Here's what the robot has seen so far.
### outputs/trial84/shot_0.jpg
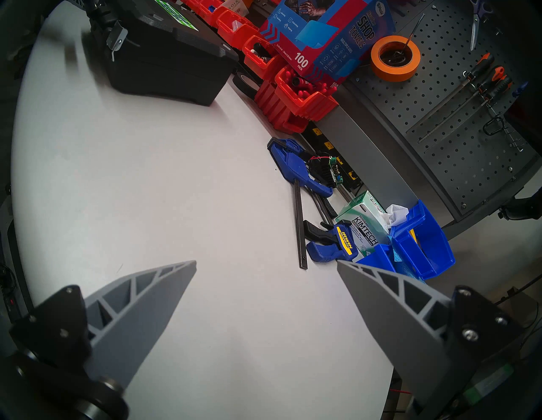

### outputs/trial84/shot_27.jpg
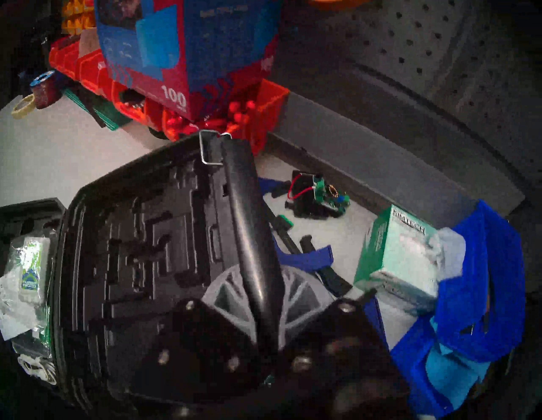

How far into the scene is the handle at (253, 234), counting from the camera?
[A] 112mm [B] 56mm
A
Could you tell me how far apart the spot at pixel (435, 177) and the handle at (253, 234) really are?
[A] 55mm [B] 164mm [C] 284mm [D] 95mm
C
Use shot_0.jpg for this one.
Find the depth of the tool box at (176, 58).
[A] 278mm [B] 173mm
A
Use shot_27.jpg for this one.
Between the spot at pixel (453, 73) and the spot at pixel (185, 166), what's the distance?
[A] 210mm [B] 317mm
B
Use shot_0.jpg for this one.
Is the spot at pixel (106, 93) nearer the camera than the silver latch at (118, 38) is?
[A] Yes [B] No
B
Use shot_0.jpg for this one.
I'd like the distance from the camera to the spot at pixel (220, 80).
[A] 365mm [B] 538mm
A
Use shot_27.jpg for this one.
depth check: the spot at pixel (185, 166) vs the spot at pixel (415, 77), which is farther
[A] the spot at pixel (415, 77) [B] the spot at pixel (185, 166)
A
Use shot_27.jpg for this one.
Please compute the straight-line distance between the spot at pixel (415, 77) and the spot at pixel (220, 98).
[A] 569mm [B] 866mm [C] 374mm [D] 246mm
D
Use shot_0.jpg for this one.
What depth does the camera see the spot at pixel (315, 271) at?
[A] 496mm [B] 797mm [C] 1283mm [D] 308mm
D
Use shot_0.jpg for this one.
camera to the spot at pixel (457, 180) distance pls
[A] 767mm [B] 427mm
B
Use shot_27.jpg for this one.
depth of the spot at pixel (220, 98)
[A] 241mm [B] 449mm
A
